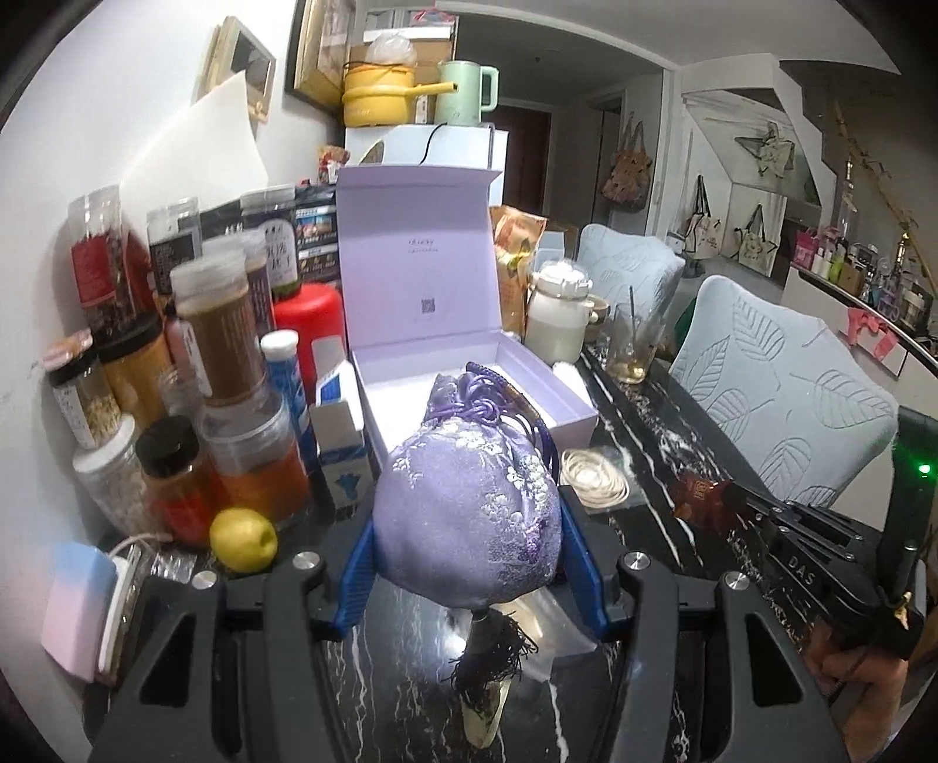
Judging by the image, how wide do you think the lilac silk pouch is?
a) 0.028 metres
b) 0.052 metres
b
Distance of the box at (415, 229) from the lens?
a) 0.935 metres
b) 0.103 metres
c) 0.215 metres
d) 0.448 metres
d
